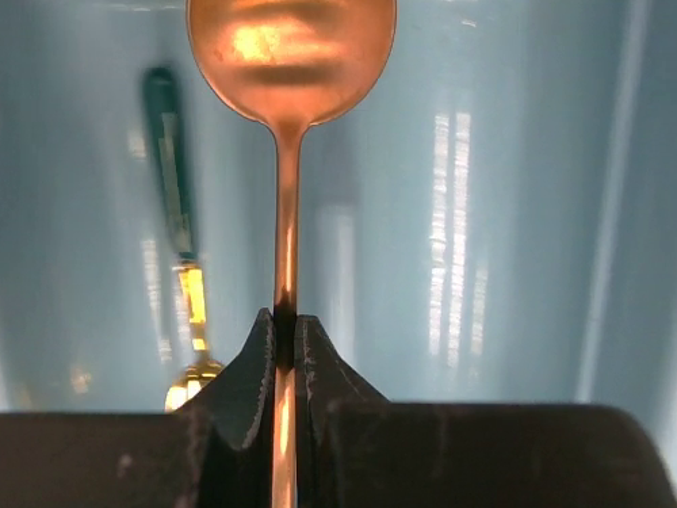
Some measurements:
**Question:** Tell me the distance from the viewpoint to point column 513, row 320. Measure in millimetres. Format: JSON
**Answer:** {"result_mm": 249}

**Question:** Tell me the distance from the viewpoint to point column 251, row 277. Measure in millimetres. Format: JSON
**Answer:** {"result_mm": 239}

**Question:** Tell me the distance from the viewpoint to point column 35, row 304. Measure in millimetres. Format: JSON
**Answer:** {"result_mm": 225}

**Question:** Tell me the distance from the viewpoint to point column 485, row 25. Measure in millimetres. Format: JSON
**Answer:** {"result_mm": 203}

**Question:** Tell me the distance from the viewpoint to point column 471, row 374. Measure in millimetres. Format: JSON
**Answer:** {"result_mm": 267}

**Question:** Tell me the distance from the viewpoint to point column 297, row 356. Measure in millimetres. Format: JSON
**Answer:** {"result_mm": 108}

